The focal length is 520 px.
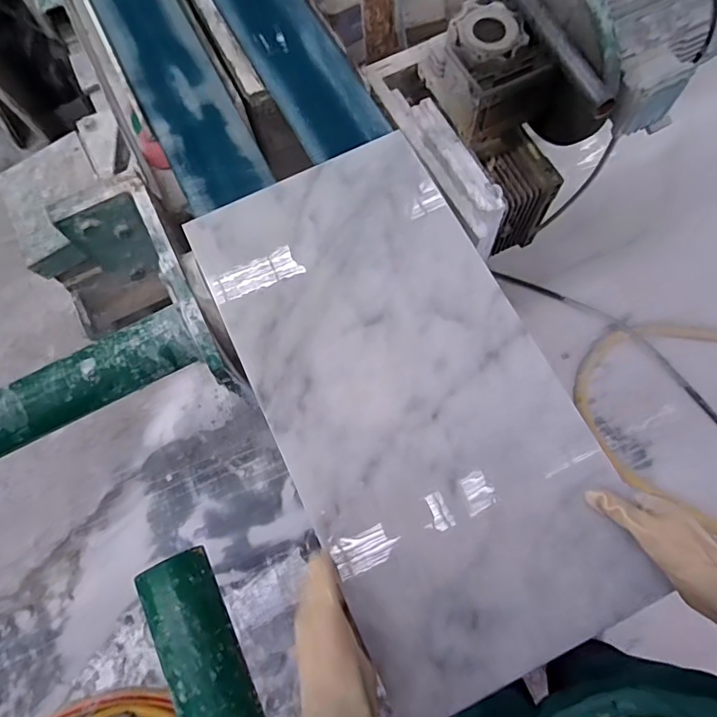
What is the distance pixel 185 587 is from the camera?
609mm

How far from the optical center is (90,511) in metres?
1.27

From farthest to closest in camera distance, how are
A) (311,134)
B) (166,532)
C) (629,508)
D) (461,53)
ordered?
1. (166,532)
2. (311,134)
3. (461,53)
4. (629,508)

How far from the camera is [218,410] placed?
1344 mm

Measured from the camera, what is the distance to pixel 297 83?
719mm

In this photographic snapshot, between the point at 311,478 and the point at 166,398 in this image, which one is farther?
the point at 166,398

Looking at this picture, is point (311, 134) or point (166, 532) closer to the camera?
point (311, 134)

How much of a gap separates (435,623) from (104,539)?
3.383ft

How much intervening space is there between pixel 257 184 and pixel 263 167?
0.084 feet

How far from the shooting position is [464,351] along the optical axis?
574 millimetres

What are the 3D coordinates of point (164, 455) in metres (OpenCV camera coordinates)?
(-0.486, 0.245, 1.308)

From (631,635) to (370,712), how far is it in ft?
3.02

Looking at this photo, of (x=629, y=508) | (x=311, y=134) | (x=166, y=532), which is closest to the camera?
(x=629, y=508)

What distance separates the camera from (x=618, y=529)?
50.2 centimetres

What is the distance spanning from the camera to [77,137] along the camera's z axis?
3.767ft

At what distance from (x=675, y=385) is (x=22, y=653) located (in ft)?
5.50

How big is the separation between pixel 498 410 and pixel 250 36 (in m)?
0.63

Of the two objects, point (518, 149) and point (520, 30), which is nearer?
point (520, 30)

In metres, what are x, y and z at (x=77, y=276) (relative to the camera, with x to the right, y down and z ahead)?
(-0.636, -0.186, 1.185)

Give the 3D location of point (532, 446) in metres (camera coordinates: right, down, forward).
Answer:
(0.180, 0.091, 0.532)

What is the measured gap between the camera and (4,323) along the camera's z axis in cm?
141.7

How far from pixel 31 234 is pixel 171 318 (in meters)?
0.61

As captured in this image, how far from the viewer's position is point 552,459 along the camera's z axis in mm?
524
